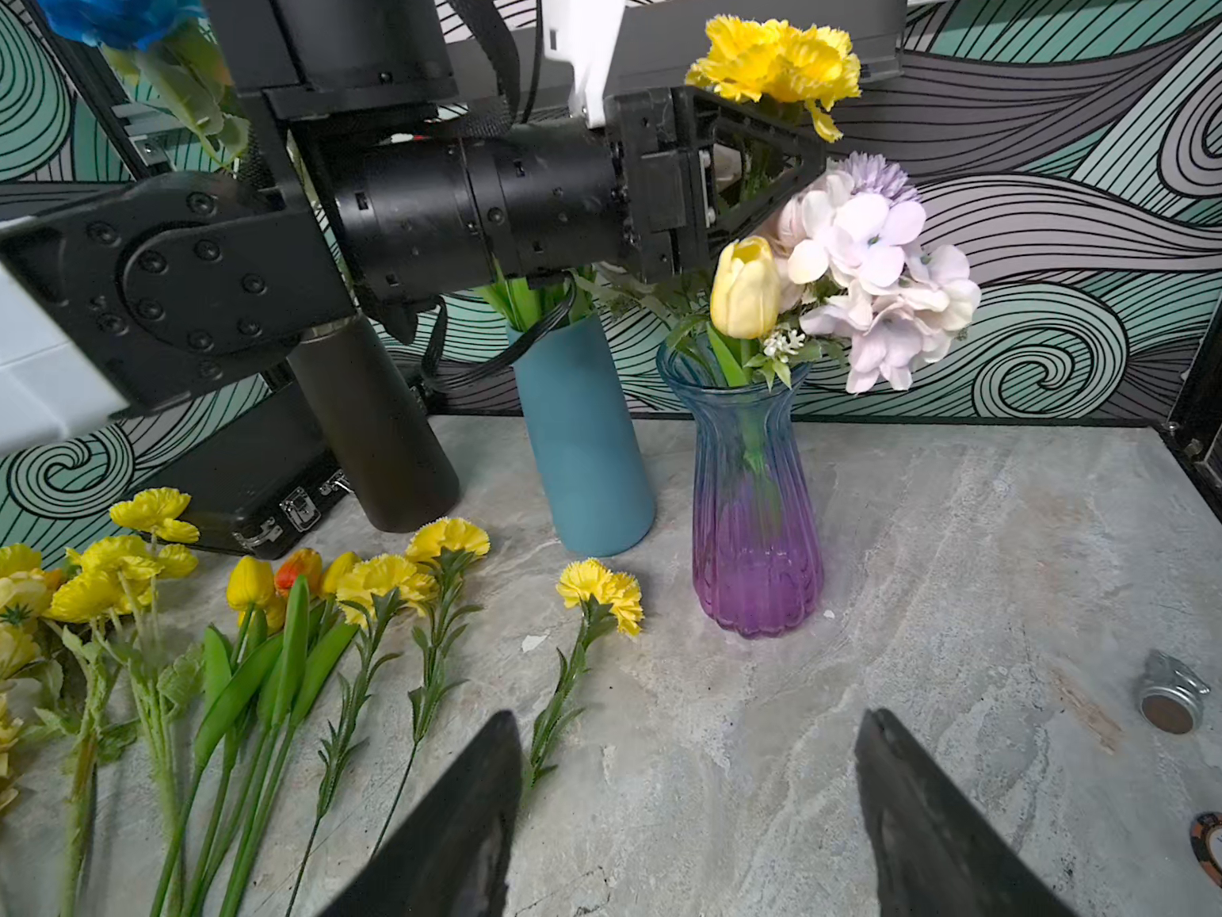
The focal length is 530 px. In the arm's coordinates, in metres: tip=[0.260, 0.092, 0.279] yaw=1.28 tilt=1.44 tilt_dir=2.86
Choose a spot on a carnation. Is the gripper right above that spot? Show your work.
Carnation: at (771, 57)
Going straight down, the gripper lands: below the image
Gap right in the image: about 0.047 m
Gap up in the image: about 0.219 m
Image right, in the arm's axes = (cos(yaw), sin(yaw)) = (cos(1.28), sin(1.28)) = (0.287, 0.958)
Image up, in the arm's axes = (-sin(yaw), cos(yaw)) = (-0.958, 0.287)
Move = gap right * image right + gap up * image up = 0.047 * (0.287, 0.958) + 0.219 * (-0.958, 0.287) = (-0.196, 0.108) m
Goal = tip + move = (0.260, 0.092) + (-0.196, 0.108) = (0.064, 0.200) m
Distance to move = sqrt((-0.196)^2 + 0.108^2) = 0.224 m
Lined up (within 0.02 m)? 0.224 >= 0.02, so no
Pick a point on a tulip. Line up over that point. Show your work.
Tulip: at (741, 286)
Going straight down, the gripper lands: below the image
Gap right in the image: about 0.027 m
Gap up in the image: about 0.186 m
Image right, in the arm's axes = (cos(yaw), sin(yaw)) = (cos(1.28), sin(1.28)) = (0.287, 0.958)
Image up, in the arm's axes = (-sin(yaw), cos(yaw)) = (-0.958, 0.287)
Move = gap right * image right + gap up * image up = 0.027 * (0.287, 0.958) + 0.186 * (-0.958, 0.287) = (-0.170, 0.079) m
Goal = tip + move = (0.260, 0.092) + (-0.170, 0.079) = (0.090, 0.171) m
Distance to move = sqrt((-0.170)^2 + 0.079^2) = 0.187 m
Lined up before the move (within 0.02 m)? 0.187 >= 0.02, so no
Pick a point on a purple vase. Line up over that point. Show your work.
Purple vase: at (754, 558)
Going straight down, the gripper lands: below the image
Gap right in the image: about 0.028 m
Gap up in the image: about 0.218 m
Image right, in the arm's axes = (cos(yaw), sin(yaw)) = (cos(1.28), sin(1.28)) = (0.287, 0.958)
Image up, in the arm's axes = (-sin(yaw), cos(yaw)) = (-0.958, 0.287)
Move = gap right * image right + gap up * image up = 0.028 * (0.287, 0.958) + 0.218 * (-0.958, 0.287) = (-0.201, 0.089) m
Goal = tip + move = (0.260, 0.092) + (-0.201, 0.089) = (0.059, 0.181) m
Distance to move = sqrt((-0.201)^2 + 0.089^2) = 0.220 m
Lined up before the move (within 0.02 m)? 0.220 >= 0.02, so no
